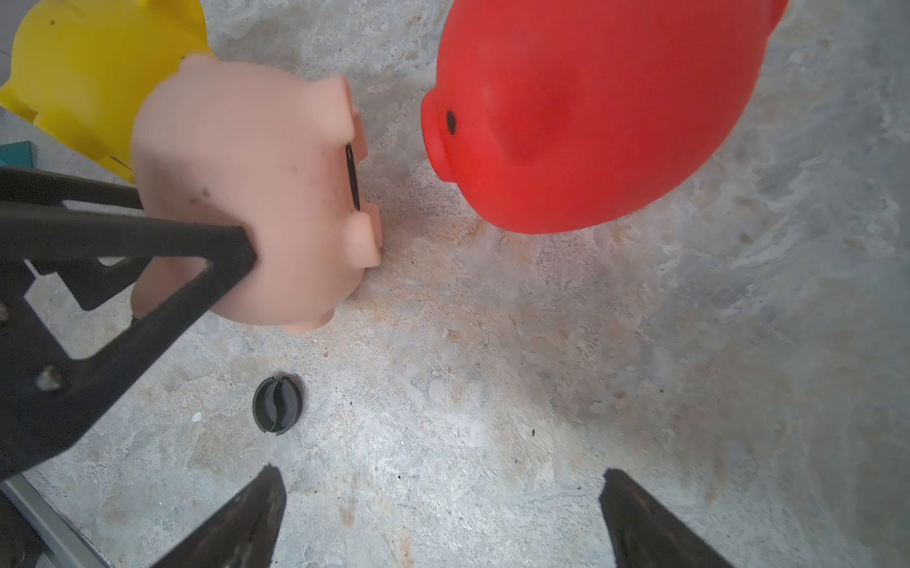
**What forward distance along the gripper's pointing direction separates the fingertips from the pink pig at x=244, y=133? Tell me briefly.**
Estimated 6.6 cm.

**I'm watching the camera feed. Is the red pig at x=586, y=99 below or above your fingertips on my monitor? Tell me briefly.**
The red pig at x=586, y=99 appears above the fingertips in the photo.

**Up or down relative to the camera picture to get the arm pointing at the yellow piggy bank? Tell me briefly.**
Up, in its own frame.

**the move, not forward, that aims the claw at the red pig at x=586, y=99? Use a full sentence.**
4.2 cm to the right and 9.5 cm up should do it.

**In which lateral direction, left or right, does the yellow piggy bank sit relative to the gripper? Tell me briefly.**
My answer: left.

